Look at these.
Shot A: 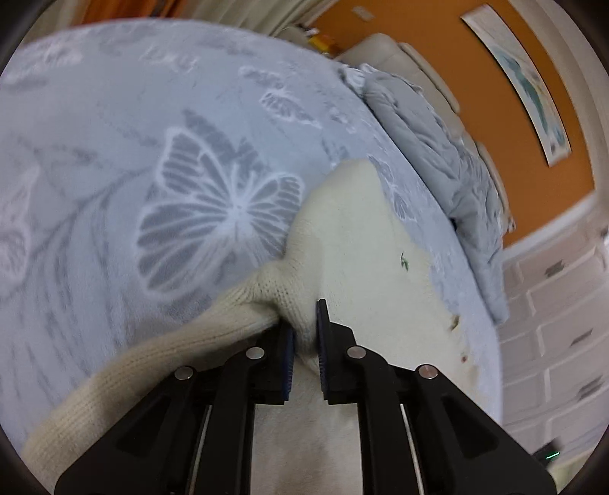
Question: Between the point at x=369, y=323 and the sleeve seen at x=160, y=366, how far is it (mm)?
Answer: 148

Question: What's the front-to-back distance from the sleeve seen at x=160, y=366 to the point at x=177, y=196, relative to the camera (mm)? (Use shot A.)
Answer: 45

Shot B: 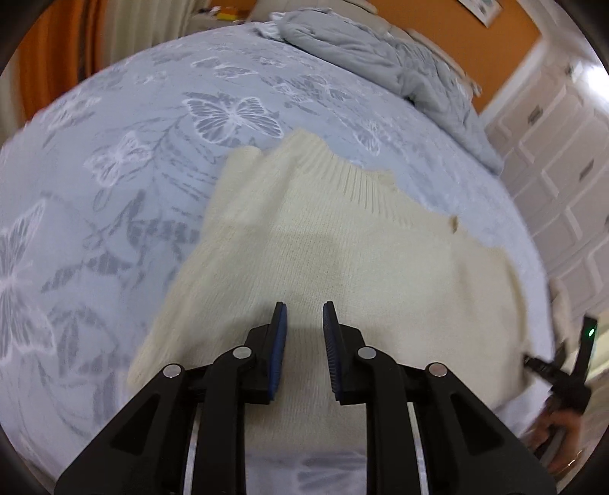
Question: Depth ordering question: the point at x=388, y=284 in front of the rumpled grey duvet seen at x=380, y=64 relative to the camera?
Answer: Yes

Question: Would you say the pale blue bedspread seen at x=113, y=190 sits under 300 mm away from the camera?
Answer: Yes

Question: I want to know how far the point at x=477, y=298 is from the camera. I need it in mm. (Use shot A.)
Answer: 711

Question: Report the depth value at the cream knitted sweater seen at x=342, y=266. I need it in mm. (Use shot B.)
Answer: 166

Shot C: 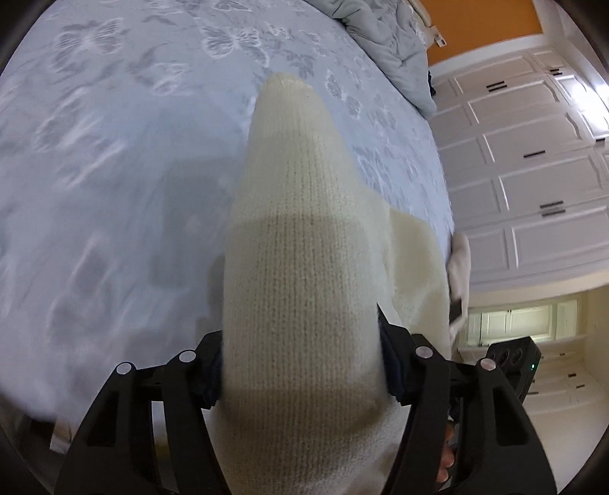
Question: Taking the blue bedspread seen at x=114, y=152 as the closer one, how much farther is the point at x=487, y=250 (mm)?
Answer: 1148

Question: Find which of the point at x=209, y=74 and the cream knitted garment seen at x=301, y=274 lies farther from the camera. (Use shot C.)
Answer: point at x=209, y=74

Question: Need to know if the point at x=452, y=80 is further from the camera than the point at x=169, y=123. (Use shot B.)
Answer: Yes

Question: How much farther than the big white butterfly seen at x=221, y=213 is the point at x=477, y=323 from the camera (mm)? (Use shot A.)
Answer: 410

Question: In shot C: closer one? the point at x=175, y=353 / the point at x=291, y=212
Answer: point at x=291, y=212

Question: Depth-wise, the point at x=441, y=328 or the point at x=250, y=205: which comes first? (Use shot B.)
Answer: point at x=250, y=205

